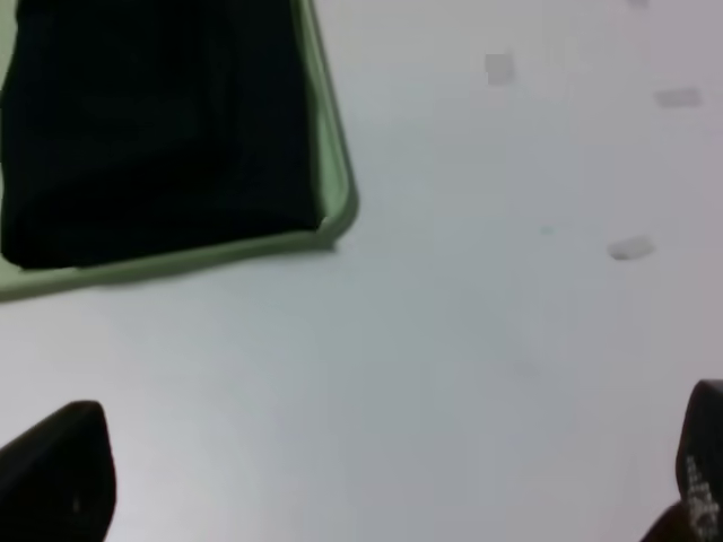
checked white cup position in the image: Not in the image
the point at (28, 407) depth: 0.375 m
the point at (447, 191) distance to camera: 0.442 m
d(the tray near (333, 169), the point at (200, 347)): 0.144 m
